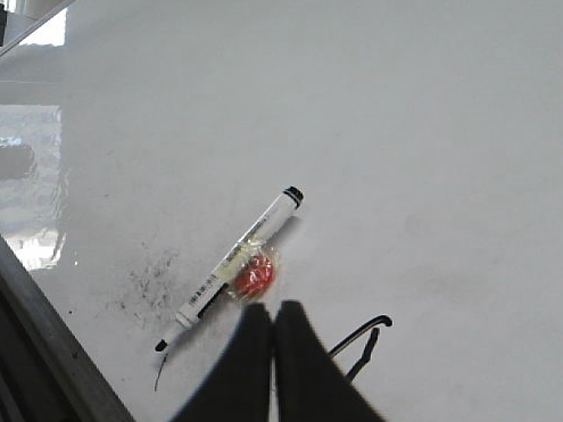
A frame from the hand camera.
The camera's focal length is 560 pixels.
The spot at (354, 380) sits 30.8 cm from the camera.
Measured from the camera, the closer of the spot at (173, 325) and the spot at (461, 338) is the spot at (461, 338).
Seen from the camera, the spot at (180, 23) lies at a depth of 67.4 cm.
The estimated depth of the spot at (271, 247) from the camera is 39.3 cm.
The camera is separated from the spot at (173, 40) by 65.4 cm.
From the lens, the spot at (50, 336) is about 41.7 cm away.
